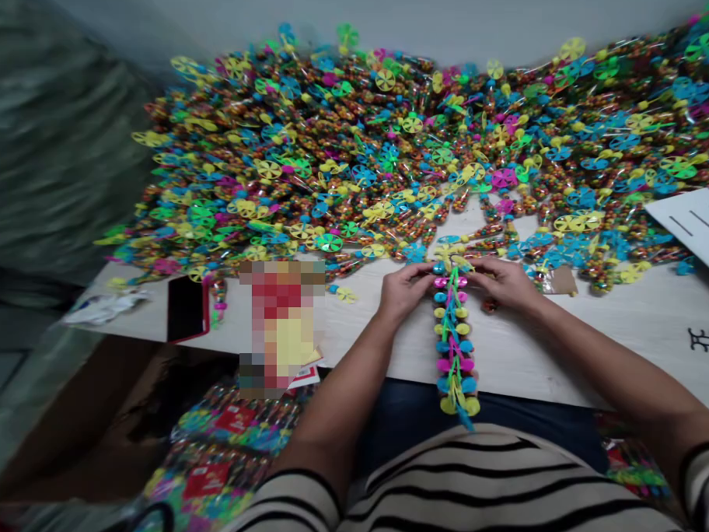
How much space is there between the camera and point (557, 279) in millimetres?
337

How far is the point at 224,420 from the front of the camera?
774 millimetres

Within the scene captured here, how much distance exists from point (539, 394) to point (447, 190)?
0.482 meters

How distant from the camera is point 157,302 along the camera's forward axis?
644 millimetres

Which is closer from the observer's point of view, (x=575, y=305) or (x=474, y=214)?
(x=575, y=305)

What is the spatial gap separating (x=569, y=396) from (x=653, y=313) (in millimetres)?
213

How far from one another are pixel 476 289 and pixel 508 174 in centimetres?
29.0

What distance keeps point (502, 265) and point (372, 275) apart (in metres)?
0.237

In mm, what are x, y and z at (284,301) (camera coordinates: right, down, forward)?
(-133, 94, 573)

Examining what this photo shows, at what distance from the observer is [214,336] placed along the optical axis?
1.805 ft

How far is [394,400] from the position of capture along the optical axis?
0.407m

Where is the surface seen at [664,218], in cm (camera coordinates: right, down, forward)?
(49.5, -10.3, 27.5)

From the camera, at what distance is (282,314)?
1.897ft

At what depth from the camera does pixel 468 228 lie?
420mm

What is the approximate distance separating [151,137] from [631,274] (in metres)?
1.005

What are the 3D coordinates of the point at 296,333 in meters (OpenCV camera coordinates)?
(-0.110, 0.181, 0.570)

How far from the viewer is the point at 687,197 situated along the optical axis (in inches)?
10.60

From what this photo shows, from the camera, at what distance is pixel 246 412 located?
0.753 m

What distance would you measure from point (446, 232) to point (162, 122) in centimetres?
72.1
